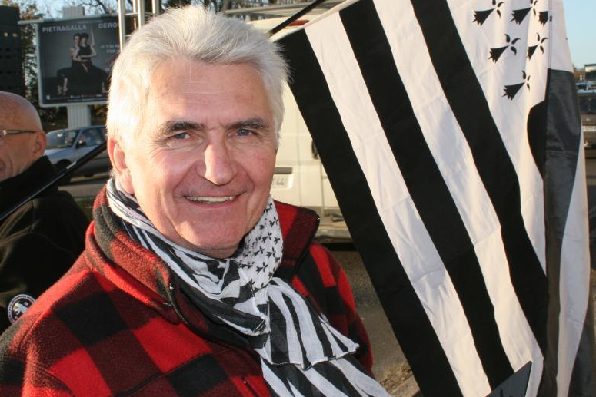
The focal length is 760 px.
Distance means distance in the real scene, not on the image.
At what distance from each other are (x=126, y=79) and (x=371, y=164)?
1139 mm

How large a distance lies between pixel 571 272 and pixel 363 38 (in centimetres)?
99

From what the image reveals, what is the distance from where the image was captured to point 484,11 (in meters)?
2.47

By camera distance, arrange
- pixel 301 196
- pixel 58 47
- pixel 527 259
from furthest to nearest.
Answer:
1. pixel 58 47
2. pixel 301 196
3. pixel 527 259

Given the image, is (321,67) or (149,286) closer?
(149,286)

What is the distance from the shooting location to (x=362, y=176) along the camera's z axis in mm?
2560

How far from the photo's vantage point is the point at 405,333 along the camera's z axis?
254 centimetres

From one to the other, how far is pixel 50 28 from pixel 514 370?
2545 cm

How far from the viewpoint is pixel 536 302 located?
2448 millimetres

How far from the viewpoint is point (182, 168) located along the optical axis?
1.59m

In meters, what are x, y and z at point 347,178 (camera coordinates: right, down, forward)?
(0.16, -0.07, 2.56)

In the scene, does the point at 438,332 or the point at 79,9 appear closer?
the point at 438,332

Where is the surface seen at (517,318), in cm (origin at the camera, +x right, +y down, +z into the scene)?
(69, 38, 245)

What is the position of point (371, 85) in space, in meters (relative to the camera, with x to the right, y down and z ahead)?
(0.24, -0.38, 2.54)

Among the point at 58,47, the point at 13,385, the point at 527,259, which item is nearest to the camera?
the point at 13,385

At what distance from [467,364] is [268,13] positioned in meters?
6.78

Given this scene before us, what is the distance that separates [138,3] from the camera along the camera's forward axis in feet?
35.2

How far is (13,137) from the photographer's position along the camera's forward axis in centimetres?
284

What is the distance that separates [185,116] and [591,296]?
4.99 ft

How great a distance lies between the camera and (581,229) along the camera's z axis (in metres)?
2.40

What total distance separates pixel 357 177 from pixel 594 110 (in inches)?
769

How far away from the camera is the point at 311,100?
2.56 meters
